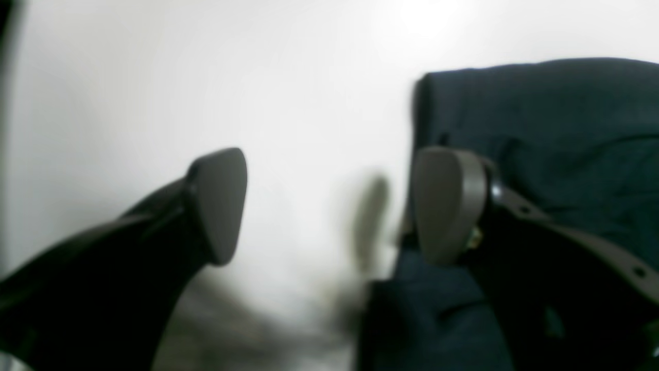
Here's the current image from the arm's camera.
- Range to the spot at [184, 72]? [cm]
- ~14.4 centimetres
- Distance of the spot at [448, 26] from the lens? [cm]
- ~13.5 centimetres
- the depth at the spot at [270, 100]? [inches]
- ~5.8 inches
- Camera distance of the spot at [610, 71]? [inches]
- ~5.3 inches
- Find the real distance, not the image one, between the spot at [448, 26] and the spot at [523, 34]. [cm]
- ~3.7 centimetres
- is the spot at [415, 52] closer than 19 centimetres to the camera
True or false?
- true
